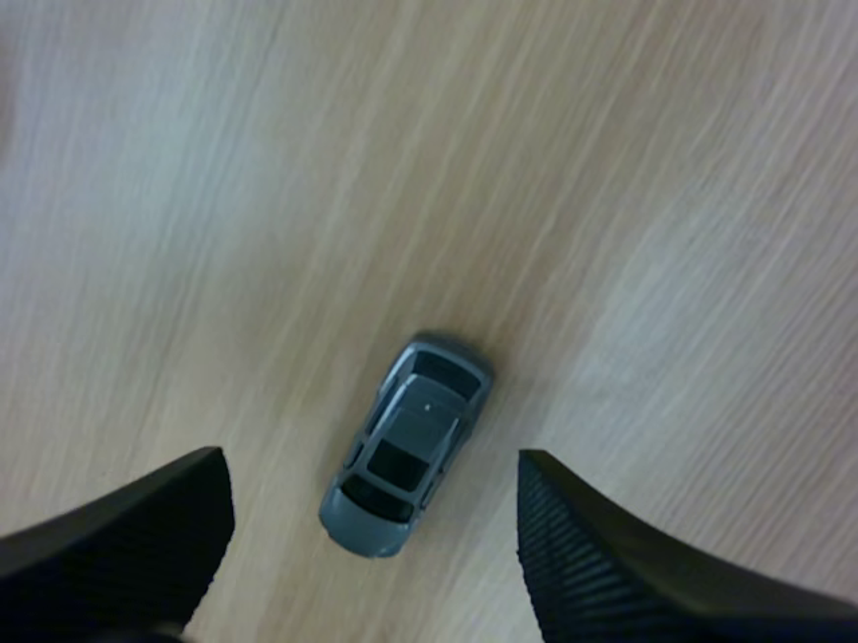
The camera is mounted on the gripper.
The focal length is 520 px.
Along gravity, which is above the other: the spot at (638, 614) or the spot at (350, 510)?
the spot at (638, 614)
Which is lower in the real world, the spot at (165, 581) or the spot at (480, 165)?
the spot at (480, 165)
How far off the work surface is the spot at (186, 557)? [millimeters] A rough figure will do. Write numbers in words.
fifty-eight millimetres
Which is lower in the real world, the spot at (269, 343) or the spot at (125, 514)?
the spot at (269, 343)
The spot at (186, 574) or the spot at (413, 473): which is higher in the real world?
the spot at (186, 574)
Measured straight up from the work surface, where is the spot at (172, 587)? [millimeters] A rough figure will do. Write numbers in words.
sixty-four millimetres
